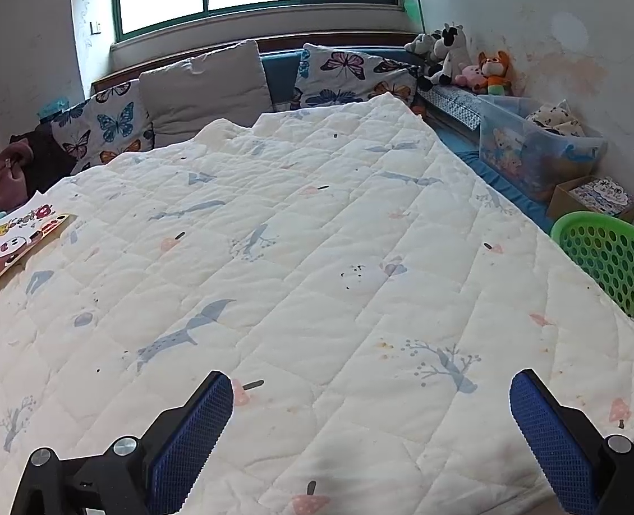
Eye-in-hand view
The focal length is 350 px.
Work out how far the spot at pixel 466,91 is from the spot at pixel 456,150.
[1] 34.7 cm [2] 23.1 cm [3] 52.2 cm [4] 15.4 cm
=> [1] 34.7 cm
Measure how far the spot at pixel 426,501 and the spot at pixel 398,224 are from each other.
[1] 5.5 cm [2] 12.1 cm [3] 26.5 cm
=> [3] 26.5 cm
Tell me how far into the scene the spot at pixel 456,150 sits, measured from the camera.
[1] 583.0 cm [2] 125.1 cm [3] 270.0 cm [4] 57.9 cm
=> [2] 125.1 cm
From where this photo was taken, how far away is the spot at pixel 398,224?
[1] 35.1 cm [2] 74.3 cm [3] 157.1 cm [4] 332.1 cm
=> [1] 35.1 cm
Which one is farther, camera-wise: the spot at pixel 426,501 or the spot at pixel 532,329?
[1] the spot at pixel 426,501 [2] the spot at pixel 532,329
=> [2] the spot at pixel 532,329
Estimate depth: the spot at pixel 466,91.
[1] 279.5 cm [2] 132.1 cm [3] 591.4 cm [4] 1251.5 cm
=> [2] 132.1 cm
